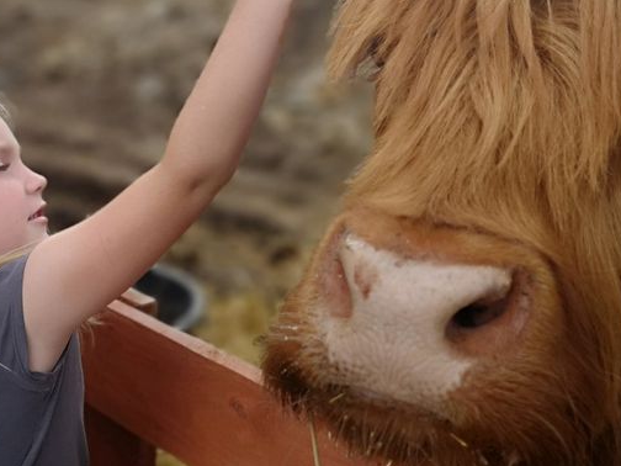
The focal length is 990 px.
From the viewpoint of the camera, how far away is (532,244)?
1244mm

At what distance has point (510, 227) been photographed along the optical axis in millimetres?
1250

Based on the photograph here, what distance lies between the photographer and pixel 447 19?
4.84ft

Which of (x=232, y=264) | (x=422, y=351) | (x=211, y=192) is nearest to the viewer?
(x=422, y=351)

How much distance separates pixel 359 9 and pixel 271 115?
6.90 meters

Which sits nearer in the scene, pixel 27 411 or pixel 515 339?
pixel 515 339

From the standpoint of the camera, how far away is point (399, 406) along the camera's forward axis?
3.84 feet

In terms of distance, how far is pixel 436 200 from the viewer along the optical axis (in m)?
1.27

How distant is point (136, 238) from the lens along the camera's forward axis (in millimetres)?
1408

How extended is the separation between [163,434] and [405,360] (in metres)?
0.81

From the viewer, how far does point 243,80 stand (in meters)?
1.36

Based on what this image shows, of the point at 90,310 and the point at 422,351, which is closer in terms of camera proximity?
the point at 422,351

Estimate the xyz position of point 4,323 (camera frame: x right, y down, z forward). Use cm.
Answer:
(-45, 13, 149)

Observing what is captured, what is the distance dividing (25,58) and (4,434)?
9.85 meters

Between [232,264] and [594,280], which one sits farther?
[232,264]

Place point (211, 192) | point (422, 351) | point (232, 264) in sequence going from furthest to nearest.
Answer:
point (232, 264) → point (211, 192) → point (422, 351)

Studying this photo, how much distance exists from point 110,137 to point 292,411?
23.6 feet

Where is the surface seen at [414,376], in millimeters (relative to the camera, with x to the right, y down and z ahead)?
(120, 164, 1144)

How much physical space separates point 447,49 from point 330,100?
6.96 metres

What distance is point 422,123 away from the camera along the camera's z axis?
1394mm

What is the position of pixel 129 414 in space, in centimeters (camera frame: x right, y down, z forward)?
(-34, 34, 190)

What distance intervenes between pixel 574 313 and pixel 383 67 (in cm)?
55

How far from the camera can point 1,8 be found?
12.9 meters
